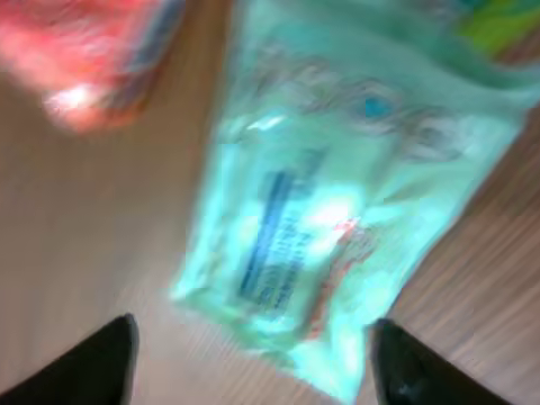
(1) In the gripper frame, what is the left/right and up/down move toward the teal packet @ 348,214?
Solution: Right by 2.8 cm and up by 2.2 cm.
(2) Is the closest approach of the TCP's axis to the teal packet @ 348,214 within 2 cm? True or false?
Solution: False.
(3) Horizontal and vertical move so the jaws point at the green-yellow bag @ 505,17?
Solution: Right by 6.9 cm and up by 7.6 cm.
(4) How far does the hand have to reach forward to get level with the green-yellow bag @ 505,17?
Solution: 4.0 cm.
